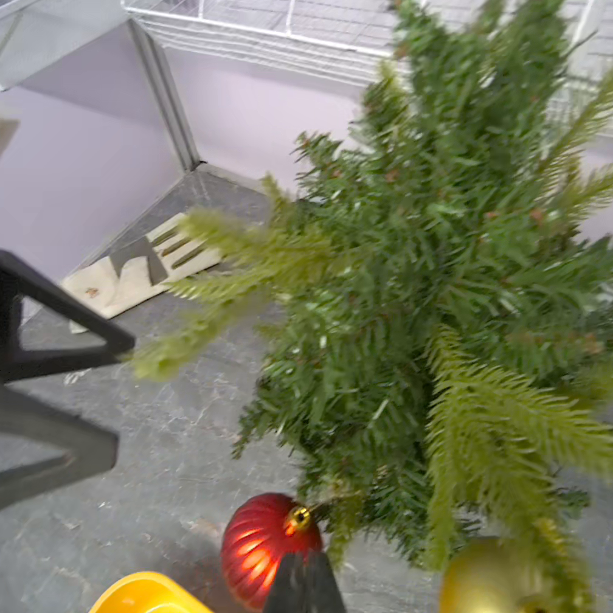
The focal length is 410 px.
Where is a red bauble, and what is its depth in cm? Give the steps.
Location: (273, 528)
Edge pixels: (226, 581), (302, 506)
Apparent span = √((302 - 226)² + (581 - 506)²) = 107 px
Physical span ≈ 5.5 cm
Depth = focal length × physical span / apparent span = 410 × 5.5 / 107 = 21.1 cm
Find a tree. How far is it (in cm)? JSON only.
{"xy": [463, 333], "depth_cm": 21.1}
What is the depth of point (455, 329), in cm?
21.3
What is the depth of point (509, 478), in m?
0.157
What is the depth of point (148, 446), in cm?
50.5
